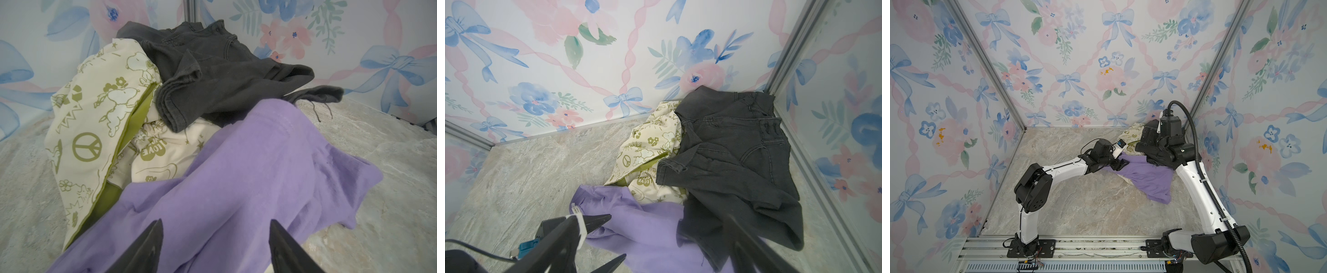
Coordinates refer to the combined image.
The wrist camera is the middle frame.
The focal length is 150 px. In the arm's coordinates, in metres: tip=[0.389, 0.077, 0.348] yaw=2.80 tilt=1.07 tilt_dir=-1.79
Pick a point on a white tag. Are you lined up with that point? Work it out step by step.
White tag: pixel (573, 207)
Going straight down, the gripper lands at: (677, 238)
Error right in the image ~ -0.300 m
Error up in the image ~ 0.082 m
Image right, in the arm's axes = (cos(yaw), sin(yaw)) = (cos(2.80), sin(2.80)) = (-0.942, 0.335)
Image up, in the arm's axes = (-sin(yaw), cos(yaw)) = (-0.335, -0.942)
Move = error right * image right + error up * image up = -0.300 * (-0.942, 0.335) + 0.082 * (-0.335, -0.942) = (0.255, -0.178) m
Target = tip + move = (0.389, 0.077) + (0.255, -0.178) = (0.644, -0.101) m
Distance to move = sqrt(0.255**2 + (-0.178)**2) = 0.311 m
Lined up (within 0.02 m)? 0.311 >= 0.02, so no
